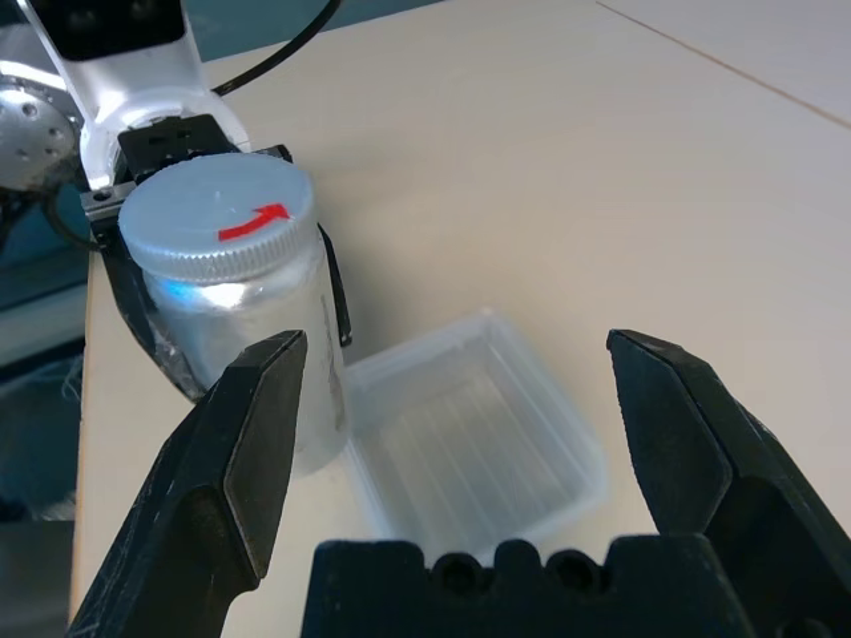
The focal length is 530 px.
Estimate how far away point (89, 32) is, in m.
0.185
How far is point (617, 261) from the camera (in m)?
0.345
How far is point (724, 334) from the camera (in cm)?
29.6
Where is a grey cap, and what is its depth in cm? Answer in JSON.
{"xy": [217, 218], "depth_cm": 13.4}
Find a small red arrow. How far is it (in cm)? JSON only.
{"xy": [273, 212], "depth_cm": 13.5}
